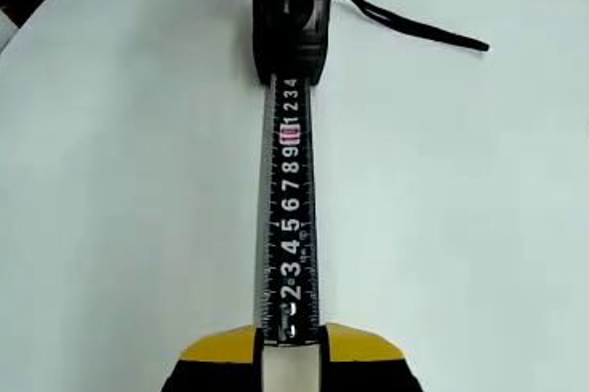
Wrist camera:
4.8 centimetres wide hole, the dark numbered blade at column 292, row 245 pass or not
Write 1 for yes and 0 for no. 1
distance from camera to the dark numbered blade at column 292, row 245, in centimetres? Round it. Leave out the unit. 14
